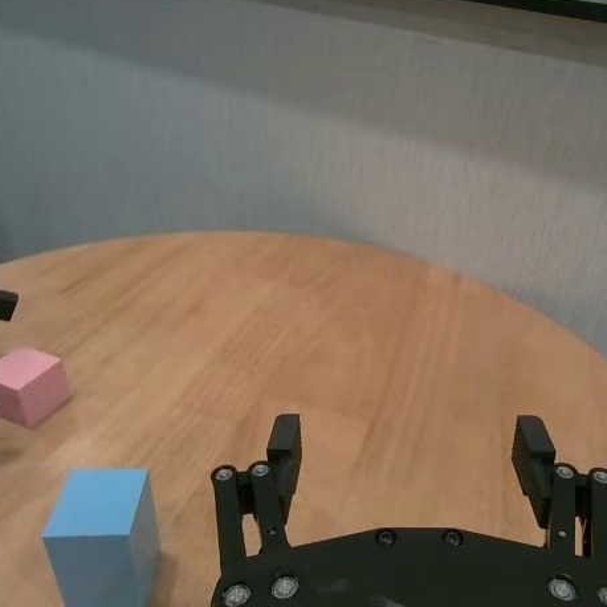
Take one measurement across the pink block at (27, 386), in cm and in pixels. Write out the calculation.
Actual size: about 4.2 cm
Opposite edges: (8, 353), (45, 416)
Size in pixels = sqrt((45 - 8)^2 + (416 - 353)^2) = 73 px
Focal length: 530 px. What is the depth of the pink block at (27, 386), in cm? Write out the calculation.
Distance = focal length * actual size / size in pixels = 530 * 4.2 / 73 = 30.5 cm
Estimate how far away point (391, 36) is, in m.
0.466
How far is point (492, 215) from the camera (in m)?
0.488
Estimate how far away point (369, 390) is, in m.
0.362
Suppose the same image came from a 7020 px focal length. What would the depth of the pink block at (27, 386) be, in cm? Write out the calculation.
Distance = focal length * actual size / size in pixels = 7020 * 4.2 / 73 = 403.9 cm
